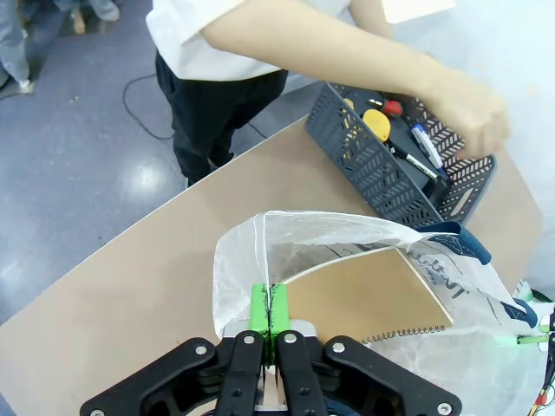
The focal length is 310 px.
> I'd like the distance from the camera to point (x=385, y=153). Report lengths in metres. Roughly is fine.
about 0.40m
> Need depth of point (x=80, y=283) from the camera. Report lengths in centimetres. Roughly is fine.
about 36cm
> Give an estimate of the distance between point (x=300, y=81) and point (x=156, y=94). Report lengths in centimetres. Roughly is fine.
about 72cm
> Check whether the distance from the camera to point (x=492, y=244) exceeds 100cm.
no
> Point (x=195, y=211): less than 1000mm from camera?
yes
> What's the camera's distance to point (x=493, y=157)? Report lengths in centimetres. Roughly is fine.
about 45cm
